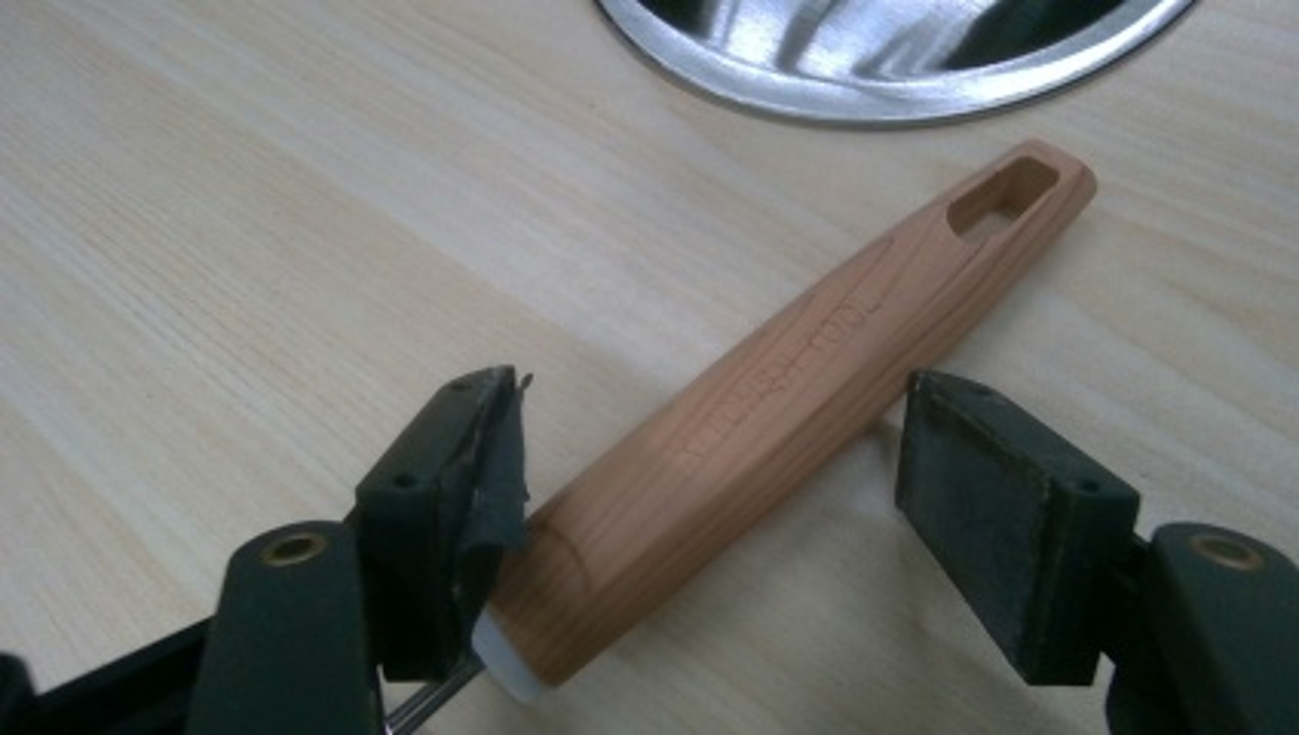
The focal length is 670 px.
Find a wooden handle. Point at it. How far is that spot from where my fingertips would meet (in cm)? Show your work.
Where the fingertips would meet: at (700, 405), depth ≈ 11.2 cm
Wooden handle: at (724, 451), depth ≈ 9.6 cm
Forward = object depth - fingertip depth = 9.6 - 11.2 = -1.6 cm
Right of the fingertips ≈ 0.2 cm
Down from the fingertips ≈ 0.6 cm
Straight-line distance = sqrt(forward^2 + right^2 + down^2) = sqrt((-1.6)^2 + 0.2^2 + 0.6^2) = 1.7 cm
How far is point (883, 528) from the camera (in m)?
0.11
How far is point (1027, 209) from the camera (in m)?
0.11
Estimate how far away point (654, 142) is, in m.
0.14
